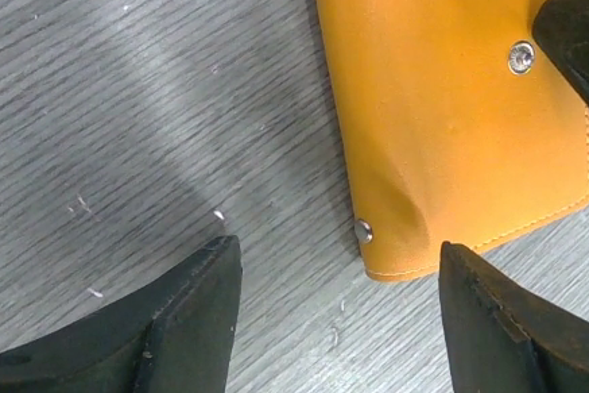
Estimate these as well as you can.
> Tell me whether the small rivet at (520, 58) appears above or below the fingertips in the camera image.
above
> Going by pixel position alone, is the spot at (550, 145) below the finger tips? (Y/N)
N
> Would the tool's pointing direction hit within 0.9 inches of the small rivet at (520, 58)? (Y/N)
N
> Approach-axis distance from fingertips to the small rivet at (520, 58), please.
44 millimetres
